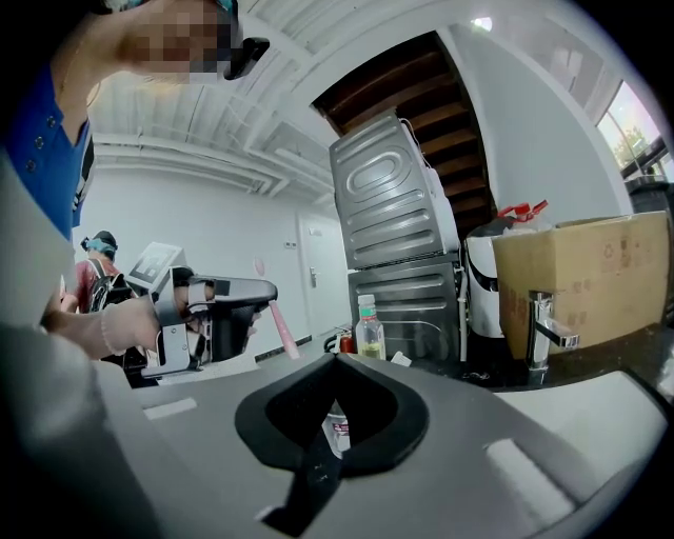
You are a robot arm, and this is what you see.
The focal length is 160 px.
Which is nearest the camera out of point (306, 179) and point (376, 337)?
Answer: point (376, 337)
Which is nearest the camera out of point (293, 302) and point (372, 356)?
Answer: point (372, 356)
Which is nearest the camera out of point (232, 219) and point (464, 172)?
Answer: point (464, 172)
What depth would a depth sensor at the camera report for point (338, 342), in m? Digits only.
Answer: 1.09
